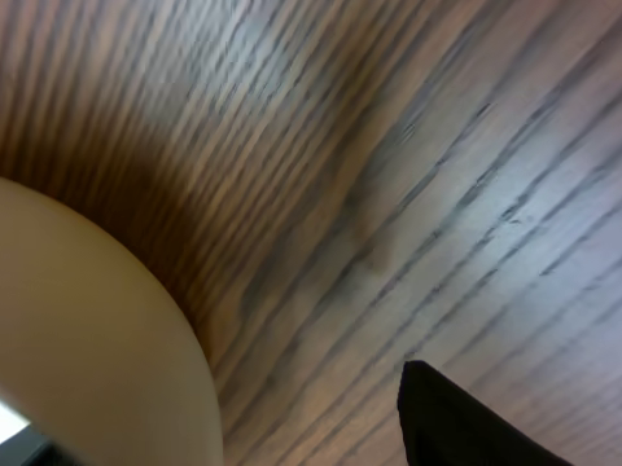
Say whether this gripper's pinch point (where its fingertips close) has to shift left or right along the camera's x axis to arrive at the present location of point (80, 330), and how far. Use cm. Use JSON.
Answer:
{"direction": "left", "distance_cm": 3.1}

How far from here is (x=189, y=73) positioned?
0.308ft

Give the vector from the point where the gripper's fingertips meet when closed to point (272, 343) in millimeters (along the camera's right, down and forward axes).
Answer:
(-2, 0, 36)

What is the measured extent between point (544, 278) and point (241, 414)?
0.105 m

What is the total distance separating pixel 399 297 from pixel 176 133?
0.243ft

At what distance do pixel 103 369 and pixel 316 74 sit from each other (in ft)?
0.244

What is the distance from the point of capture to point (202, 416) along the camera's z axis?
9.8cm

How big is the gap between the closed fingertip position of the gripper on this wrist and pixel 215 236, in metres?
0.042

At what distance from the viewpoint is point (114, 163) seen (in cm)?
10.4

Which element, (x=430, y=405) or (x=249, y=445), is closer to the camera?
(x=430, y=405)

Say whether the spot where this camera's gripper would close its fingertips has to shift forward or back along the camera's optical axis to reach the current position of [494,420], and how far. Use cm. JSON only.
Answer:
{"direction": "back", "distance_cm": 2.5}

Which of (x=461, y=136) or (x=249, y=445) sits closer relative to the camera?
(x=461, y=136)

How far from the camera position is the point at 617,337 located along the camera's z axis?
0.123 metres

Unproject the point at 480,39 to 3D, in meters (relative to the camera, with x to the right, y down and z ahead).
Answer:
(0.034, -0.040, 0.090)

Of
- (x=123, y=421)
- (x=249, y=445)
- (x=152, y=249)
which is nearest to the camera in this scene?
(x=123, y=421)

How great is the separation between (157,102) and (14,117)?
3.9cm

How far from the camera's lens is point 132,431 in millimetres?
74

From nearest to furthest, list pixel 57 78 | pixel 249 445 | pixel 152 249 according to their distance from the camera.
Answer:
1. pixel 57 78
2. pixel 152 249
3. pixel 249 445

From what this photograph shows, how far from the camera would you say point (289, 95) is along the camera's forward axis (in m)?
0.096

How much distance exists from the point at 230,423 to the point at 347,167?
105 millimetres

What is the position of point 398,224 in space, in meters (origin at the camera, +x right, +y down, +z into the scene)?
(0.022, -0.002, 0.110)

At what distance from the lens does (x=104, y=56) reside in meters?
0.092

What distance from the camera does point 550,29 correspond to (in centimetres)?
8.8

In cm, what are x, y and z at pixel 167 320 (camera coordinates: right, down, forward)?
(-3.4, 2.1, 9.6)

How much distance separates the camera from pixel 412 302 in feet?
0.397

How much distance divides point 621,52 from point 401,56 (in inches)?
1.68
